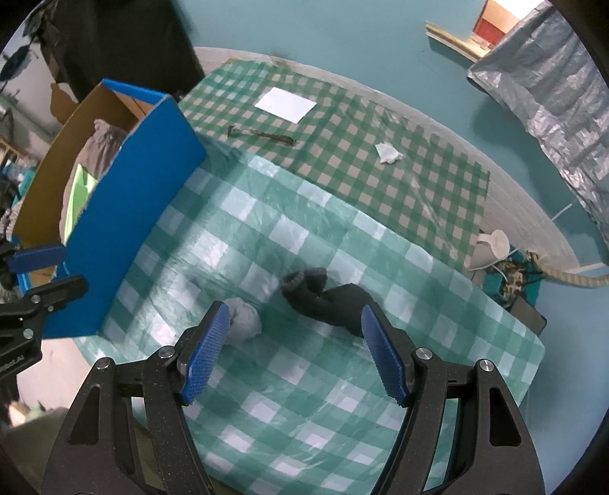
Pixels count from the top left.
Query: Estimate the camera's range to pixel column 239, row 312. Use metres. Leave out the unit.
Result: 0.198
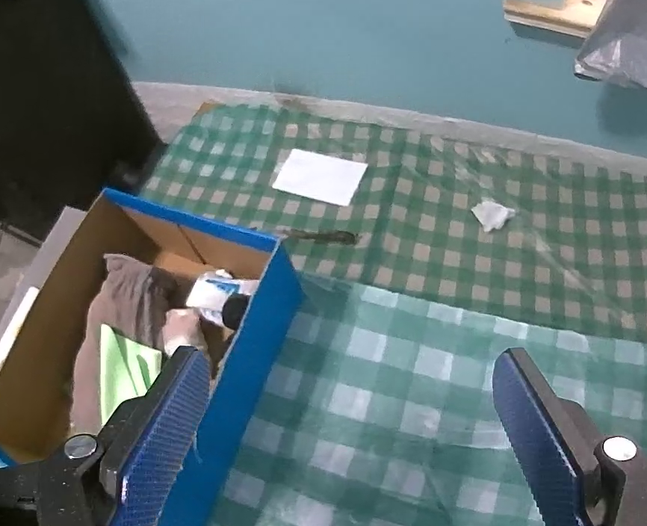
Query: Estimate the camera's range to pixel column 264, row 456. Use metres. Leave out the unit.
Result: 0.411
